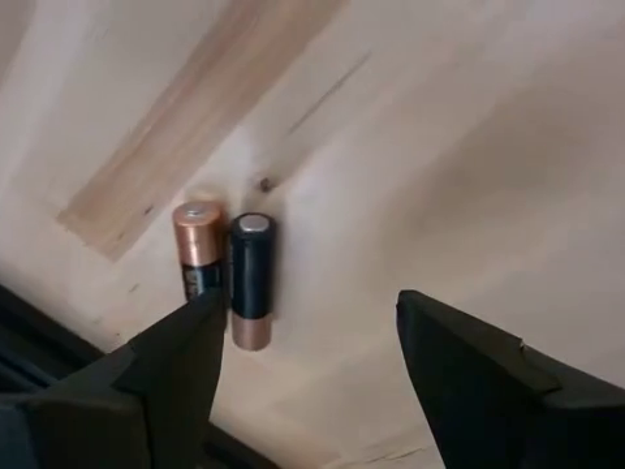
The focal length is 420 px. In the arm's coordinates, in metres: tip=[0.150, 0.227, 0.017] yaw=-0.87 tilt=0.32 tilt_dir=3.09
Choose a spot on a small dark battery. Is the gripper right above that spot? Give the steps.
Small dark battery: at (254, 226)
Spot straight below the gripper: (330, 255)
Error right in the image: about -0.021 m
Error up in the image: about 0.012 m
Image right, in the arm's axes = (cos(yaw), sin(yaw)) = (cos(-0.87), sin(-0.87)) = (0.645, -0.764)
Image up, in the arm's axes = (-sin(yaw), cos(yaw)) = (0.764, 0.645)
Move = error right * image right + error up * image up = -0.021 * (0.645, -0.764) + 0.012 * (0.764, 0.645) = (-0.004, 0.024) m
New position = tip + move = (0.150, 0.227) + (-0.004, 0.024) = (0.146, 0.251) m
Distance to move = sqrt((-0.004)^2 + 0.024^2) = 0.024 m
Lined up (within 0.02 m)? 0.024 >= 0.02, so no
